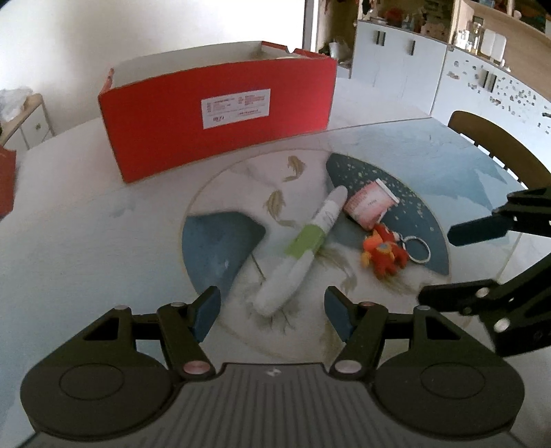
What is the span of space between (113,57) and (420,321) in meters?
1.22

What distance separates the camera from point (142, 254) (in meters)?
0.19

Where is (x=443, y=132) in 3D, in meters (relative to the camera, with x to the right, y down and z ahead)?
(0.339, -0.191, 0.401)

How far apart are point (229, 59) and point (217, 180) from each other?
0.935ft

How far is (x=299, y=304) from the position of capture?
0.553 feet

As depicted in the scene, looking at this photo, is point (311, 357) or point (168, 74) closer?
point (311, 357)

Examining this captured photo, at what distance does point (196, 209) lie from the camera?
0.23 m

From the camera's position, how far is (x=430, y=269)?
187 mm

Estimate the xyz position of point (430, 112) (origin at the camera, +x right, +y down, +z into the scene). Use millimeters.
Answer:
(1309, -958, 1664)

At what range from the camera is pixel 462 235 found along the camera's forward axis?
159 mm

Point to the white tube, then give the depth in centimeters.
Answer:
(303, 252), 17.6 centimeters

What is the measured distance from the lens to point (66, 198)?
0.24m

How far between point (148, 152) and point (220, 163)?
0.273 feet

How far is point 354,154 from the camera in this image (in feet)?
1.00

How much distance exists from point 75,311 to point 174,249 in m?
0.10

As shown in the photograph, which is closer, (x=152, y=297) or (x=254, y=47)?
(x=152, y=297)

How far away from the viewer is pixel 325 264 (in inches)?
7.54

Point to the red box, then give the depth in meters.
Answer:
(220, 114), 0.255 meters

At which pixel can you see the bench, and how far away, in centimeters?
(86, 241), 19.7 centimeters
